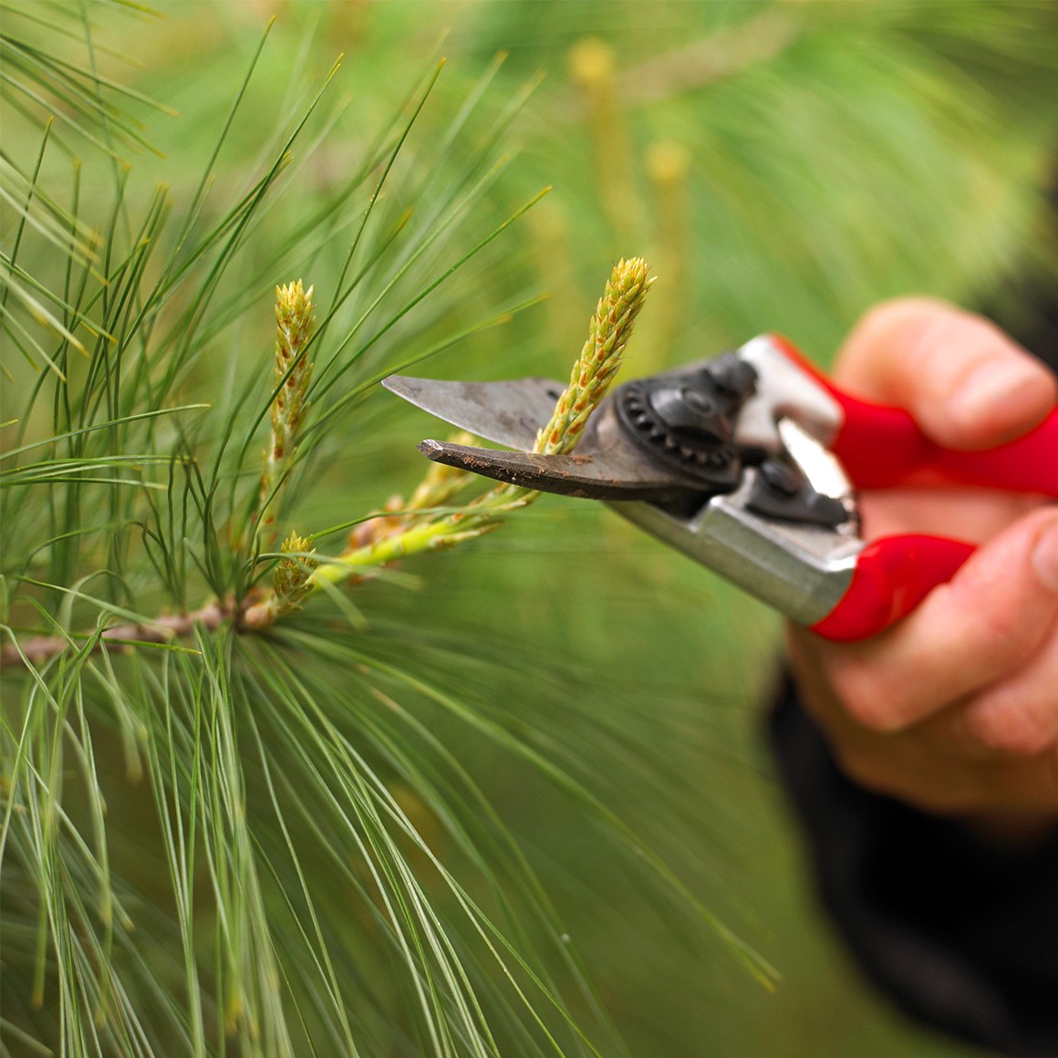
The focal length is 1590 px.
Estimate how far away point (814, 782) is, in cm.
66.5
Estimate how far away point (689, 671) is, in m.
0.639
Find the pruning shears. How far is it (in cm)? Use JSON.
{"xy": [780, 475], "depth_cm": 42.3}
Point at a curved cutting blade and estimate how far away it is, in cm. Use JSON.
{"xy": [572, 471], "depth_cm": 36.5}
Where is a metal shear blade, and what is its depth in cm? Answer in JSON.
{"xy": [484, 404], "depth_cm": 37.6}
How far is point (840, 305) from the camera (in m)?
0.612
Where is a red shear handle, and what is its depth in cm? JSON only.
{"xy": [1021, 465], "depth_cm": 50.8}
